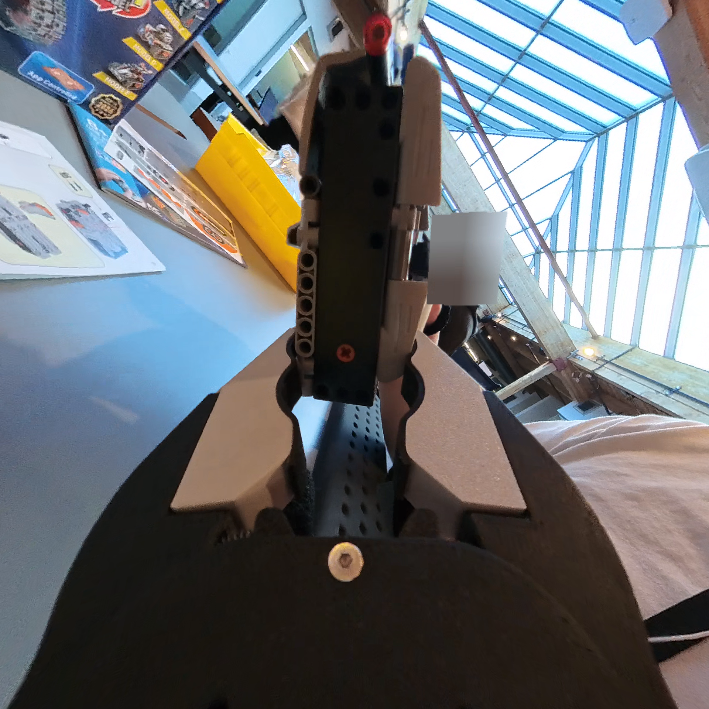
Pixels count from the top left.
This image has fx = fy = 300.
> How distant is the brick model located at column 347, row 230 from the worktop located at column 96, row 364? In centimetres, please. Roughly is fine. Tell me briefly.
Somewhere around 16 cm.
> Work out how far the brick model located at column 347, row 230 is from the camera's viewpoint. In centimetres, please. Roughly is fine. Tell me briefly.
Approximately 10 cm.
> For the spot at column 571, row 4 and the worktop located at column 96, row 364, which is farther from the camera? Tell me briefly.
I think the spot at column 571, row 4.
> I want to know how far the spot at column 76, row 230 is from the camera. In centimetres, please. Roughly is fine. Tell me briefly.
It's roughly 20 cm from the lens.
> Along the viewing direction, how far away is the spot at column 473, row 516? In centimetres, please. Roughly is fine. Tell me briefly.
Looks like 6 cm.
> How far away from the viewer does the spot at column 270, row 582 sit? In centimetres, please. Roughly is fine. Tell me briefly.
5 cm from the camera.
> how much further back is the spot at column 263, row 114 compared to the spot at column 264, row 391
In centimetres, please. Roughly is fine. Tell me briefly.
Looks like 387 cm.
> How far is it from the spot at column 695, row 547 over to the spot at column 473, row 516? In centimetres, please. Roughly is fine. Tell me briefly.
It comes to 28 cm.
